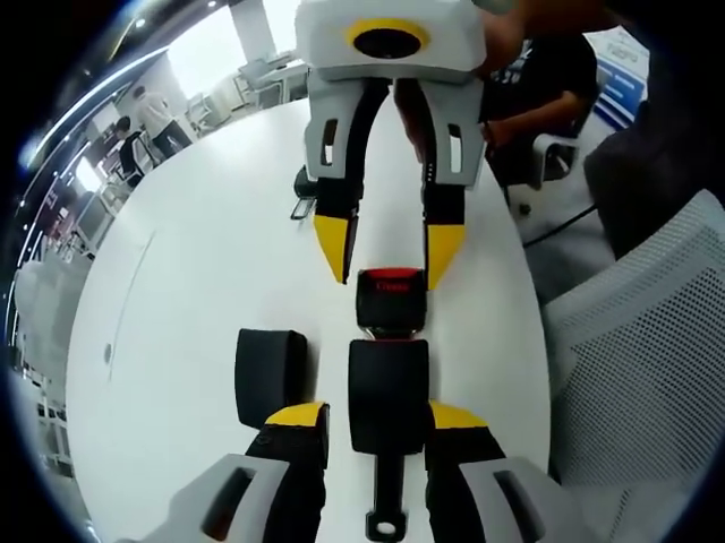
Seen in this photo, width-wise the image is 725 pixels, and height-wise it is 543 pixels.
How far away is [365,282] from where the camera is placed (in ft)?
0.541

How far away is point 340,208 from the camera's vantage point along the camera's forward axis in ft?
0.429

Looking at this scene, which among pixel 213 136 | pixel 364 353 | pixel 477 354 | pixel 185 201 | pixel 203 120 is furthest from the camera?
pixel 203 120

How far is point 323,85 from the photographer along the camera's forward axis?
9.4 centimetres

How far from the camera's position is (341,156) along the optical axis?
0.117m

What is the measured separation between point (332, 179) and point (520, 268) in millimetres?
172

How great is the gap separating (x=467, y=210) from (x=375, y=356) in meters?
0.171

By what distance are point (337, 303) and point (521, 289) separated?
0.515 ft

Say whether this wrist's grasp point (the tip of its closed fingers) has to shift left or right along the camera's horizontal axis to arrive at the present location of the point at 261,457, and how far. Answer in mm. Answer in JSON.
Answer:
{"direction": "left", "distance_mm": 40}

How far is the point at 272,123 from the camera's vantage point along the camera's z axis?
1.268 ft

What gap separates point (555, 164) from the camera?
0.598m

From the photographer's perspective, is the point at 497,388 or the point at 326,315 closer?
the point at 497,388

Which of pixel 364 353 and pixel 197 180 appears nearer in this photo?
pixel 364 353

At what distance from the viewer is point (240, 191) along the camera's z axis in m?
0.279

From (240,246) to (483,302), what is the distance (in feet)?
0.806

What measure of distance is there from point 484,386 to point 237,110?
4399mm

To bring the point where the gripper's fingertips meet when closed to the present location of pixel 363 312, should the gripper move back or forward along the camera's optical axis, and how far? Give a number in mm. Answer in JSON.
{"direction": "forward", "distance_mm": 45}

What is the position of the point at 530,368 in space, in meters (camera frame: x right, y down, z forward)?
(0.122, 0.063, 0.148)

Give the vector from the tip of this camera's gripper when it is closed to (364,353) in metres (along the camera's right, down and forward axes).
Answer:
(-0.009, -0.019, 0.024)

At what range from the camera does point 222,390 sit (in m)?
0.164

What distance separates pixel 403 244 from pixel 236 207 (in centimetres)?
22.4

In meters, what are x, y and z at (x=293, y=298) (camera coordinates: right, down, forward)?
(-0.067, 0.009, 0.196)

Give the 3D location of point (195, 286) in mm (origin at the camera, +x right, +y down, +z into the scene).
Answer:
(-200, 0, 216)

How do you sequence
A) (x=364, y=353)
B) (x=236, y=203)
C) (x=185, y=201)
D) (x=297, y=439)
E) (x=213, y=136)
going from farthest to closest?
(x=213, y=136) > (x=185, y=201) > (x=236, y=203) > (x=364, y=353) > (x=297, y=439)

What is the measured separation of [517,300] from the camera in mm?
174

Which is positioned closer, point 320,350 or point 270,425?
point 270,425

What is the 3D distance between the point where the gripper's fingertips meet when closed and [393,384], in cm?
1.7
